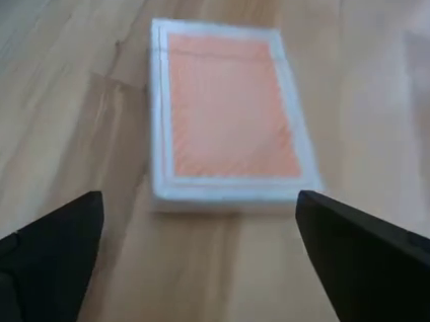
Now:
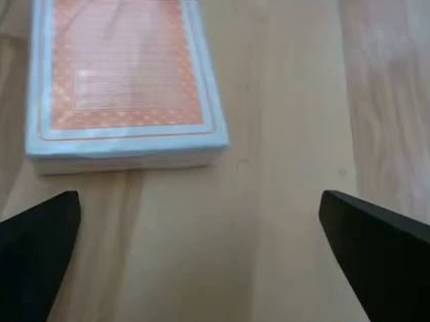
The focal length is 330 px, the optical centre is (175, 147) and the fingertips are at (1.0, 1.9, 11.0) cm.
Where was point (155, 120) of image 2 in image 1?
[258, 173]
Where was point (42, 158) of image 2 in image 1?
[167, 201]
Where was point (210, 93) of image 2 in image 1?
[305, 150]
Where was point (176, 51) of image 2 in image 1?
[273, 108]
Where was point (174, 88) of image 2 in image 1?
[274, 143]
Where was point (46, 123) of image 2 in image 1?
[170, 170]
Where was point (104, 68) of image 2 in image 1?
[214, 123]
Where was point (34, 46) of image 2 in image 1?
[156, 100]
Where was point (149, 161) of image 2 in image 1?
[249, 208]
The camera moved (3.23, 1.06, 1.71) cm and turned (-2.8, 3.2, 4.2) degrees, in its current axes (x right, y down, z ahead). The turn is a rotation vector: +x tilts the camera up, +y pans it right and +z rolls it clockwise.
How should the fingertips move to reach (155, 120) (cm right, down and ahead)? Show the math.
Match in image 1: (258, 173)
Lens distortion: small
With the camera's turn undone = (258, 173) rotated by (2.8, -3.2, -4.2) degrees = (240, 151)
Disparity in x = 240 - 155 = 85 px
Pixels from centre = 240 - 175 = 65 px
Depth = (focal length * move right - pixels from centre * move ahead) / disparity = (330 * 3.23 - 65 * 1.71) / 85 = (1065.9 - 111.15) / 85 = 954.75 / 85 = 11.2 cm
Right of the camera = (x - centre x) * depth / focal length = (155 - 175) * 11.2 / 330 = -0.7 cm
Down from the camera = (y - centre y) * depth / focal length = (120 - 147) * 11.2 / 330 = -0.9 cm
Offset = (right, down, depth) - fingertips = (-0.7, -0.9, 11.2) - (1.0, 1.9, 11.0) = (-1.7, -2.8, 0.2) cm
Between the fingers? no
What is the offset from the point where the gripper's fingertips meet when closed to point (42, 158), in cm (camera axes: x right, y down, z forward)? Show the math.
Match in image 1: (167, 201)
Lens distortion: small
With the camera's turn undone = (167, 201) rotated by (2.8, -3.2, -4.2) degrees = (152, 186)
Disparity in x = 152 - 42 = 110 px
Pixels from centre = 152 - 175 = -23 px
Depth = (focal length * move right - pixels from centre * move ahead) / disparity = (330 * 3.23 - (-23) * 1.71) / 110 = (1065.9 - (-39.33)) / 110 = 1105.23 / 110 = 10.0 cm
Right of the camera = (x - centre x) * depth / focal length = (42 - 175) * 10.0 / 330 = -4.0 cm
Down from the camera = (y - centre y) * depth / focal length = (158 - 147) * 10.0 / 330 = 0.3 cm
Offset = (right, down, depth) - fingertips = (-4.0, 0.3, 10.0) - (1.0, 1.9, 11.0) = (-5.0, -1.6, -1.0) cm
Between the fingers? no
